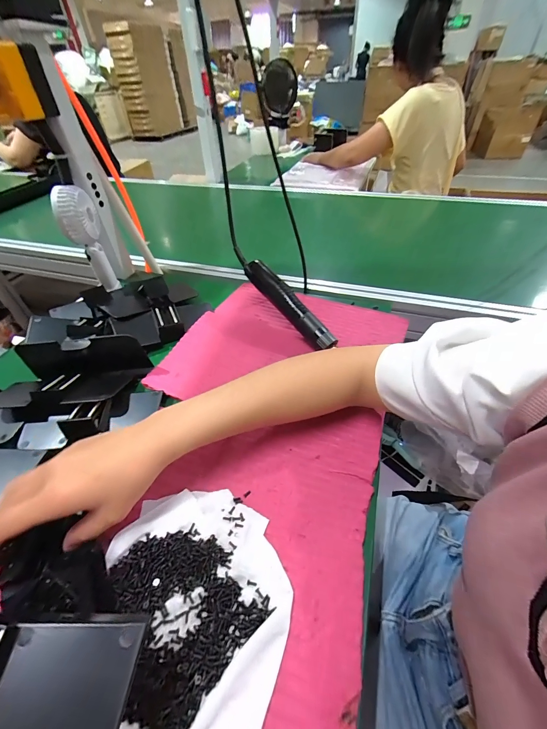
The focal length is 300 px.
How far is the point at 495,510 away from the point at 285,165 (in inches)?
64.50

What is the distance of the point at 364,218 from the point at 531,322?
996mm

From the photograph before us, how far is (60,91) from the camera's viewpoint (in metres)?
0.453

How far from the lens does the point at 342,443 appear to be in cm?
34.7

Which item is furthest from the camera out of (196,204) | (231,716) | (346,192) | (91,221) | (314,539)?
(196,204)

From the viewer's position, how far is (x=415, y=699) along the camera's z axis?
334 millimetres

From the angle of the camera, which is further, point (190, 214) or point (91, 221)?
point (190, 214)

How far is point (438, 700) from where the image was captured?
11.72 inches

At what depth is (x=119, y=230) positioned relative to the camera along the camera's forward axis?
2.077ft

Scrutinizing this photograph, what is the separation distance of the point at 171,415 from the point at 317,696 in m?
0.232

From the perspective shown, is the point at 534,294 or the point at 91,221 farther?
the point at 534,294

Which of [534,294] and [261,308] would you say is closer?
[261,308]

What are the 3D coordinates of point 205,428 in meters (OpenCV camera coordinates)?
(-0.062, 0.058, 0.275)

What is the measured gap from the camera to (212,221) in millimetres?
1377

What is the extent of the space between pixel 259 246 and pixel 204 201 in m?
0.295

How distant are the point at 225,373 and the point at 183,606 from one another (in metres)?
0.265

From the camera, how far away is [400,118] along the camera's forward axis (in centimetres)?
93.3

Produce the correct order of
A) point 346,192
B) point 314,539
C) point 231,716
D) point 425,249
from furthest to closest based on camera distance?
1. point 425,249
2. point 346,192
3. point 314,539
4. point 231,716

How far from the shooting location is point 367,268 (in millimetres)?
1274

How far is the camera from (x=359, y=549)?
0.885 ft

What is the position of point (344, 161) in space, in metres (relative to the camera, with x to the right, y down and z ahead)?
(0.268, -0.764, 1.135)

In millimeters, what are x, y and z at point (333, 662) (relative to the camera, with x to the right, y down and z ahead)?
(44, 218, 221)

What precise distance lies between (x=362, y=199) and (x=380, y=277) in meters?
0.358
